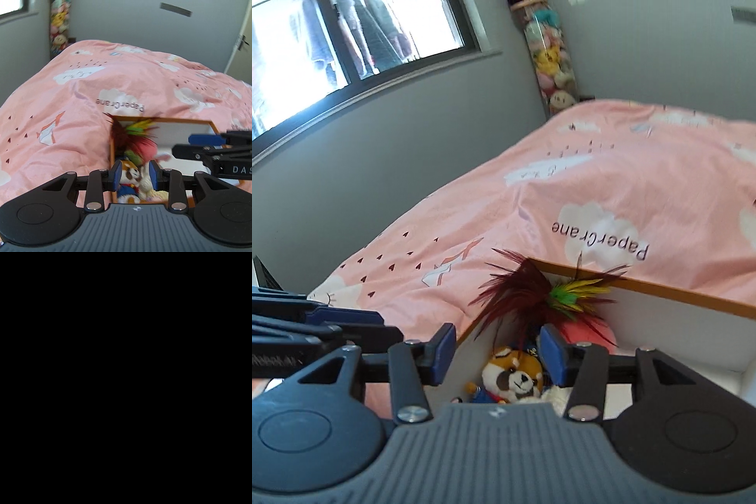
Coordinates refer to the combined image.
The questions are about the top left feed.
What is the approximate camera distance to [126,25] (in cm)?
152.1

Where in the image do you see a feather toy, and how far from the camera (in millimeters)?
[134,132], 348 millimeters

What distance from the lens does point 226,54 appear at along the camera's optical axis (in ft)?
4.990

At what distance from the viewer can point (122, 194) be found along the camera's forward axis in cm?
27.5

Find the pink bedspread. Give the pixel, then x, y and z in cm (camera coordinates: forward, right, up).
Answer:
(49, 100), at (44.2, -26.5, 8.6)

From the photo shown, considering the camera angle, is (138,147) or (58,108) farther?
(58,108)

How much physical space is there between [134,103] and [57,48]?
172.8cm

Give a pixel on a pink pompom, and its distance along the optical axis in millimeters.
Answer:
[145, 149], 344 millimeters

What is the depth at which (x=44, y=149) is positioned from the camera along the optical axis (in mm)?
301

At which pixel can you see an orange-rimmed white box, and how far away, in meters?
(184,121), 0.372 meters

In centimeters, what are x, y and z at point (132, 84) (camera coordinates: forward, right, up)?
(52.3, 2.4, 15.3)

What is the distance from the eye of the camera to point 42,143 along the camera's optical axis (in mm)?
324

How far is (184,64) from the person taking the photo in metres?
0.961

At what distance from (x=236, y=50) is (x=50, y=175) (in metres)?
2.319

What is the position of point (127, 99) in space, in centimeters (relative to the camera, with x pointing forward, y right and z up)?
(50.8, 0.5, 9.4)

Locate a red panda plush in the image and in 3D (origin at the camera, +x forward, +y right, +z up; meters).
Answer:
[130, 174], at (0.299, 0.009, -0.105)

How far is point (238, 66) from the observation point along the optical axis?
1531mm

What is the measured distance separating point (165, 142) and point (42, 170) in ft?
1.123

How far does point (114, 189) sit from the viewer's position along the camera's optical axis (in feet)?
0.324

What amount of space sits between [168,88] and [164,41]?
4.816 ft

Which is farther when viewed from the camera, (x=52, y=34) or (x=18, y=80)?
(x=52, y=34)

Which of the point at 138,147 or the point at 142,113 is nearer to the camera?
the point at 138,147
